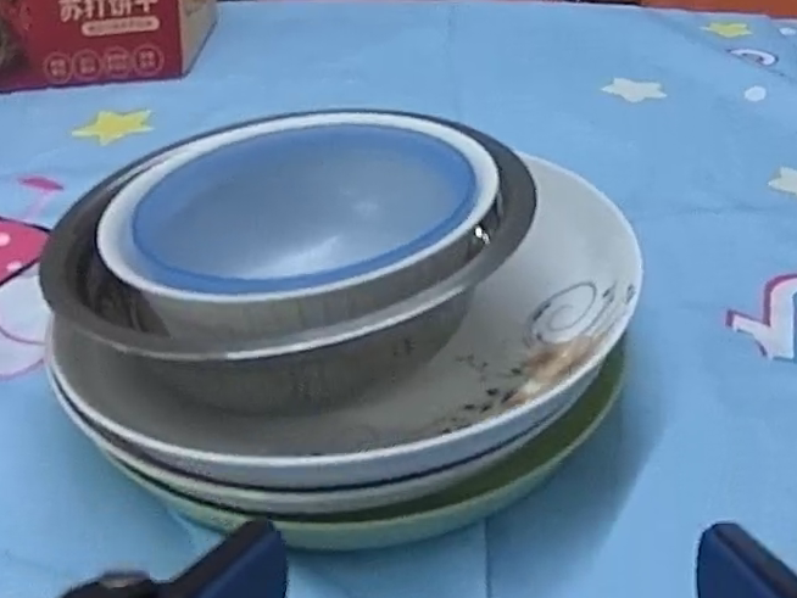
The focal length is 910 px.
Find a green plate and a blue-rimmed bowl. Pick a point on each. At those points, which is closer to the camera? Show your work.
Green plate: pixel (505, 484), depth ~ 22.1 cm
Blue-rimmed bowl: pixel (308, 219), depth ~ 28.9 cm
Depths: 22.1 < 28.9
Closer to the camera: green plate
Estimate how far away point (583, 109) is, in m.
0.48
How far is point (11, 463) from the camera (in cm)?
23.7
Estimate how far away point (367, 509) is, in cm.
21.1
